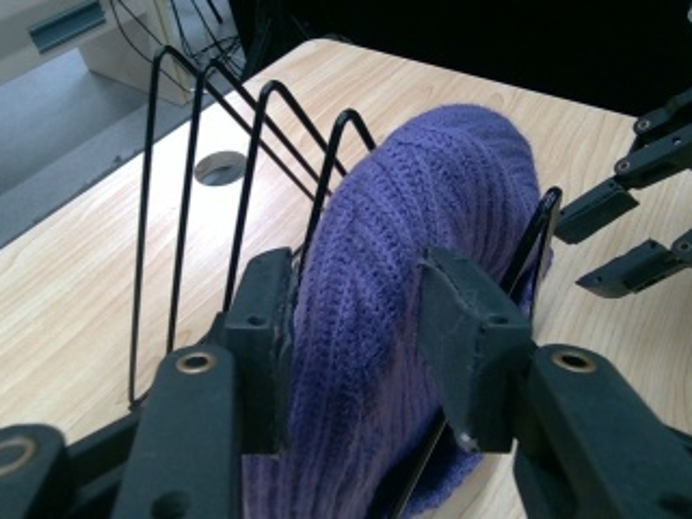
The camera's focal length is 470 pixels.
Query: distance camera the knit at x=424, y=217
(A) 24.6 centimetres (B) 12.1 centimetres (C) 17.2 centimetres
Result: (B)
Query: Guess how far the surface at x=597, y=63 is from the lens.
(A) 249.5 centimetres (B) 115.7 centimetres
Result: (B)
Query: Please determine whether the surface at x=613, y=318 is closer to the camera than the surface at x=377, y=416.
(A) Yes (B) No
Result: (B)
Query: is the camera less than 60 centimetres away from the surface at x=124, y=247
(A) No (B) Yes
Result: (B)
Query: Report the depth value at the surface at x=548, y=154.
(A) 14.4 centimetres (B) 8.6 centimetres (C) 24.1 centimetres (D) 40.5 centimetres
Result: (D)
